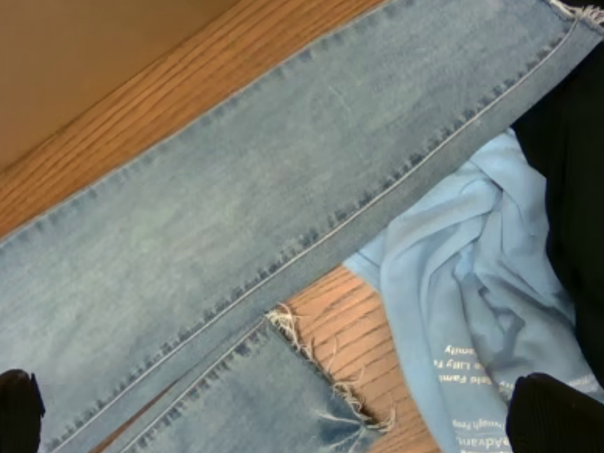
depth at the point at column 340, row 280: 0.385 metres
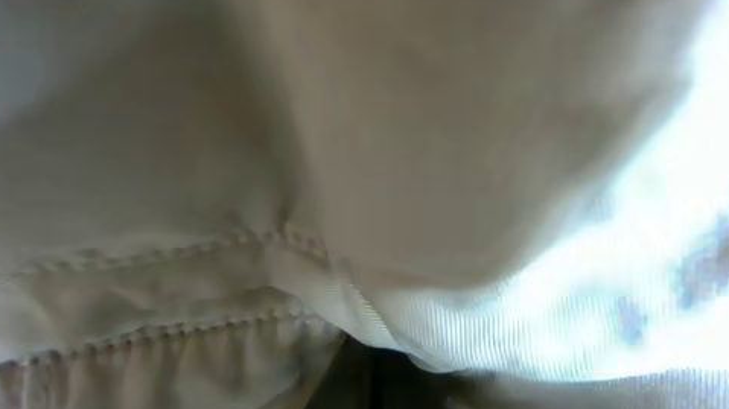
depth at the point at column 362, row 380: 0.074 metres
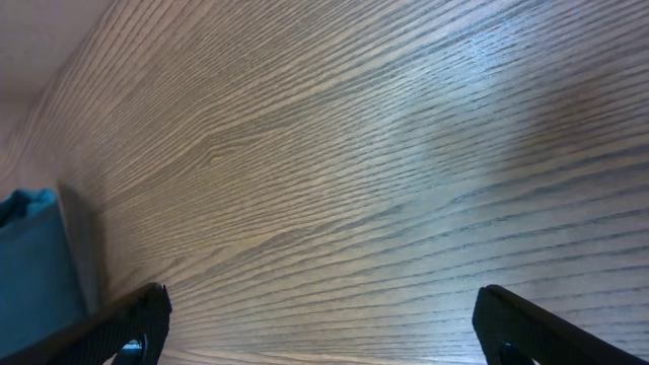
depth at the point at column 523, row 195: 0.184 metres
